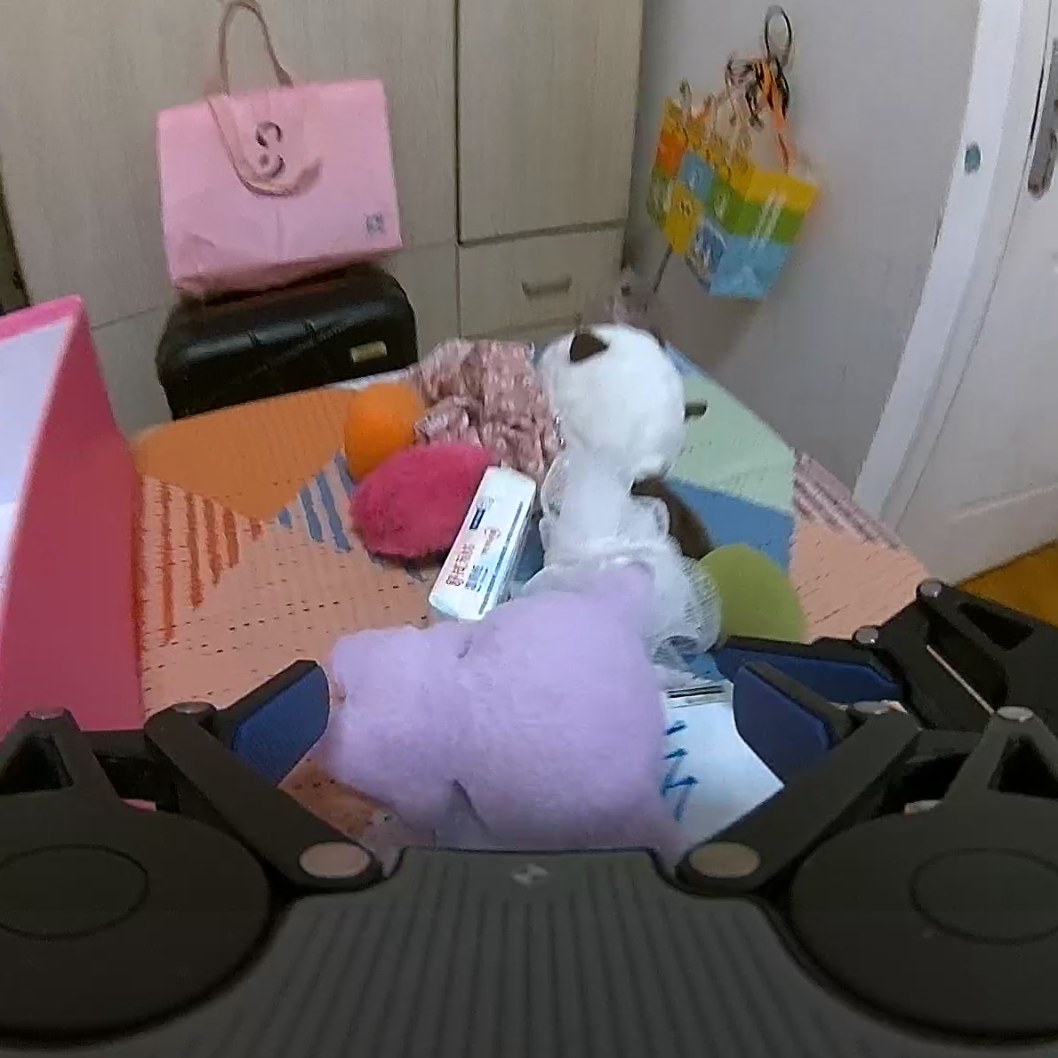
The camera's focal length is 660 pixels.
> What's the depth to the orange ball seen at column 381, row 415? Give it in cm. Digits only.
30.1
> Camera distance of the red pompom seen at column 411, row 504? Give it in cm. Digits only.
26.4
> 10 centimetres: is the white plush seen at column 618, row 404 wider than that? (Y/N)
N
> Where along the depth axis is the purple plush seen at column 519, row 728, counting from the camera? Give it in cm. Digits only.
16.9
